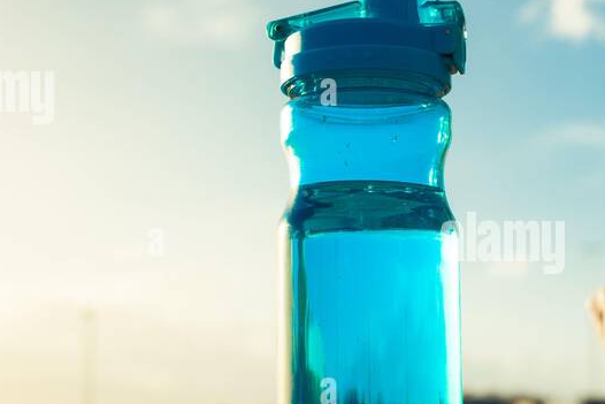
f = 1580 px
distance from the bottle flip-top lid located at (377,29) to the blue water bottle located at (369,315) is roughly 10.7 centimeters
Seen from the camera, the blue water bottle located at (369,315) lies at a depth of 59.0 centimeters.
